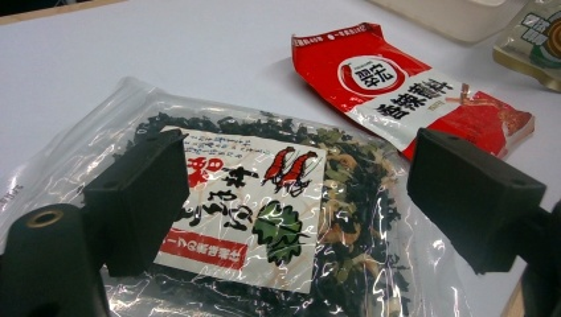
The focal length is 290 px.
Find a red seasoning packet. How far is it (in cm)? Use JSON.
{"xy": [379, 85], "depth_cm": 29.1}
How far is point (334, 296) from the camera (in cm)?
13.7
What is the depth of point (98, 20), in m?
0.346
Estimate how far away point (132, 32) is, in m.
0.333
